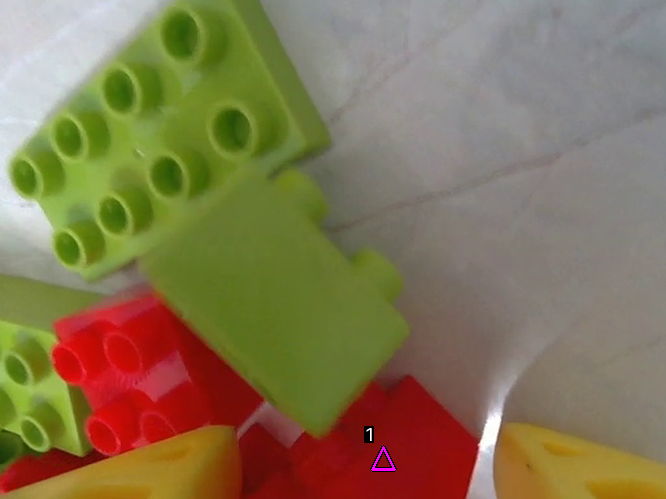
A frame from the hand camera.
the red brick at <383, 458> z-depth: 8.2 centimeters
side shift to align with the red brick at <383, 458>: right: 0.3 centimeters
